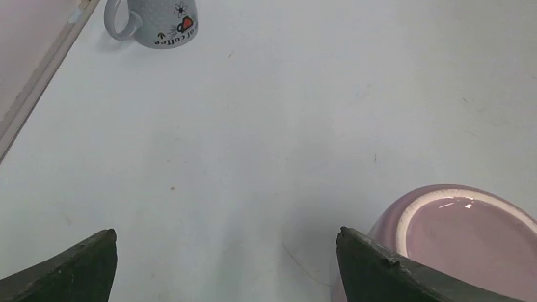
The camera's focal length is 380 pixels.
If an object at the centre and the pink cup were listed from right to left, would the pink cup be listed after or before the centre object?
Before.

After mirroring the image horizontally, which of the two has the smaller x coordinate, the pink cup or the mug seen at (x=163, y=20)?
The pink cup.

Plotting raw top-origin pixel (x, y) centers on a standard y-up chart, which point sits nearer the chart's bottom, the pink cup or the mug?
The mug.

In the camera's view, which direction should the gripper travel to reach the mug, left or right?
Left.

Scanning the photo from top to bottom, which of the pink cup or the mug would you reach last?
The pink cup.

